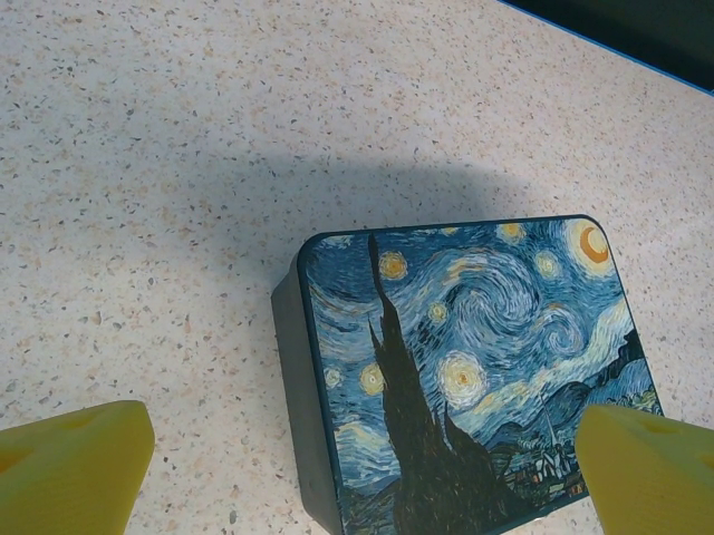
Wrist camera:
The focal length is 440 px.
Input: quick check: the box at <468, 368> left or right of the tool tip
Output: right
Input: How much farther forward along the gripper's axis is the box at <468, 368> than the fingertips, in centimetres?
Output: 8
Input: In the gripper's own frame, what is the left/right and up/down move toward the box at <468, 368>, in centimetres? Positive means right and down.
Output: [4, 5]
